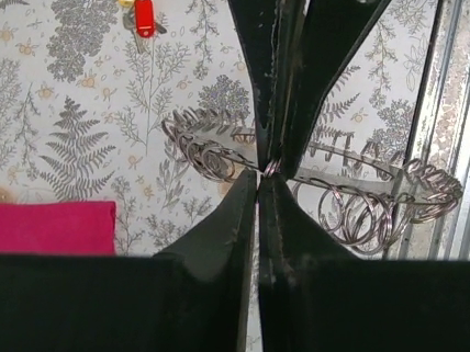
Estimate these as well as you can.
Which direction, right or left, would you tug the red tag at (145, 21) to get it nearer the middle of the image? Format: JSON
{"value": "right"}
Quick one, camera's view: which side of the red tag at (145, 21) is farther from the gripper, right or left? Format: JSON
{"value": "left"}
